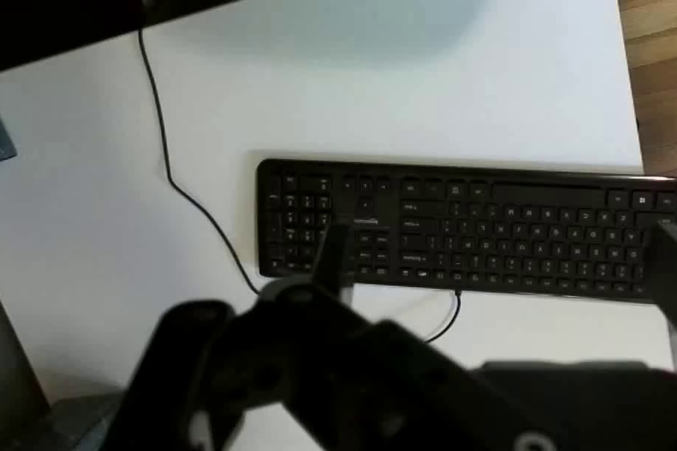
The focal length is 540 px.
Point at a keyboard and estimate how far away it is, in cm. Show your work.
Location: (457, 227)
Edges: (466, 289), (472, 168)
Apparent size = sqrt((472 - 466)^2 + (289 - 168)^2) = 121 px
Actual size ≈ 13.4 cm
Distance from the camera = focal length * actual size / apparent size = 540 * 13.4 / 121 = 59.8 cm
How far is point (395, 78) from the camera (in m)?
0.566
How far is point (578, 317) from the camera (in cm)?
61.4
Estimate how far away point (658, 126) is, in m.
1.255
